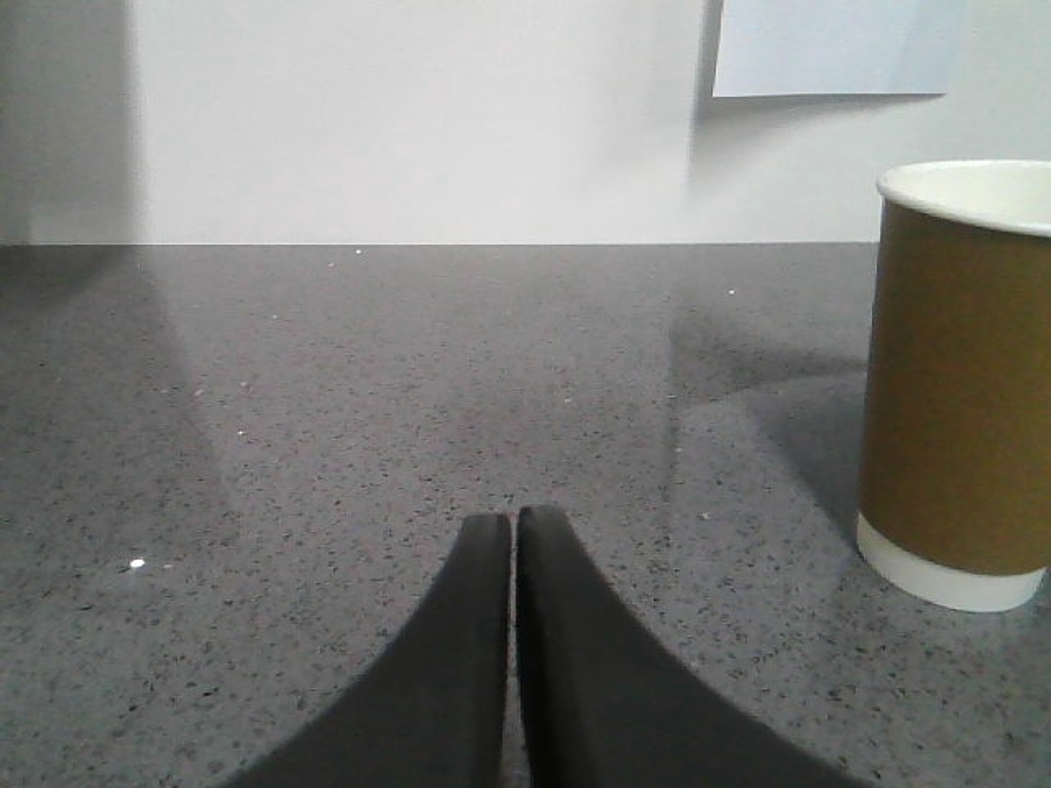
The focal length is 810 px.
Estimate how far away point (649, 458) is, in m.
0.33
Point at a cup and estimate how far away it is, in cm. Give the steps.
Pixel: (954, 493)
Opposite edges: (954, 161), (954, 608)
Span in pixels = 608 - 161 = 447 px
Actual span ~ 14.3 cm
Distance from the camera = focal length * actual span / span in pixels = 810 * 14.3 / 447 = 25.9 cm
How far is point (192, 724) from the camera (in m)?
0.21
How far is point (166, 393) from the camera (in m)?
0.38
